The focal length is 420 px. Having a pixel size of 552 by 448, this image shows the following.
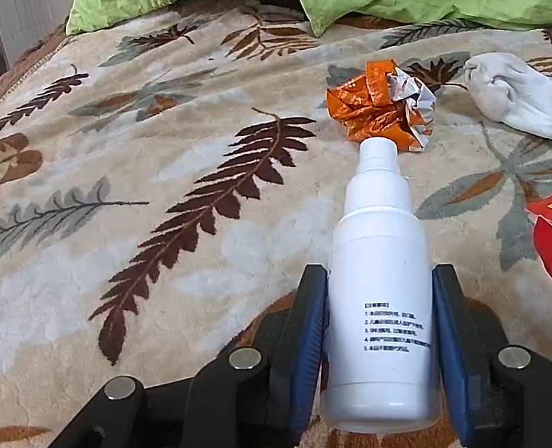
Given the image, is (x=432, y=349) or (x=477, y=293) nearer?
(x=432, y=349)

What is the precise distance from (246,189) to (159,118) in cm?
13.1

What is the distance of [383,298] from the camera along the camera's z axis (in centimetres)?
9.9

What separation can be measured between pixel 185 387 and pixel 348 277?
0.049 meters

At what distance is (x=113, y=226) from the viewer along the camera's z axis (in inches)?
10.68

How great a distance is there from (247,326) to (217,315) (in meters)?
0.017

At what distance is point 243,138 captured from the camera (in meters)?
0.331

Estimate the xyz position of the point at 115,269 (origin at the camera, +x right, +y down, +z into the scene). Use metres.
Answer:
(-0.097, 0.029, 0.242)

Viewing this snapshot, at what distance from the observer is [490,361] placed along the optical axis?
0.245 ft

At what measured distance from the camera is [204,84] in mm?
409

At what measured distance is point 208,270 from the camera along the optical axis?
0.769ft

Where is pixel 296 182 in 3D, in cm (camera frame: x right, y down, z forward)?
(1.4, -2.8, 28.4)

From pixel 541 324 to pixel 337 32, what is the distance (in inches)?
17.37

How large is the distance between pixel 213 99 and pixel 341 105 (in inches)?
5.18

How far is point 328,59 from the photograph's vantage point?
43.7 centimetres

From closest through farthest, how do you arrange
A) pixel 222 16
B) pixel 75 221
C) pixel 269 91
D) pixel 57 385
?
pixel 57 385 < pixel 75 221 < pixel 269 91 < pixel 222 16

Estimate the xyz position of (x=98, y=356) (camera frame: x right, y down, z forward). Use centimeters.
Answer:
(-9.3, 6.8, 19.6)

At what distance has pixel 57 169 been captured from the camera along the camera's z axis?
1.101 ft

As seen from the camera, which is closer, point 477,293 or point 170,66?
point 477,293

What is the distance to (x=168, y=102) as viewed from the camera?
39.6 centimetres

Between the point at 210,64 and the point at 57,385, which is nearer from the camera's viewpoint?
the point at 57,385

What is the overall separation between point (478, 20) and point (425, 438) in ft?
1.821

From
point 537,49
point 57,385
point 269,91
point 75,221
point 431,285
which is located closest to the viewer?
point 431,285
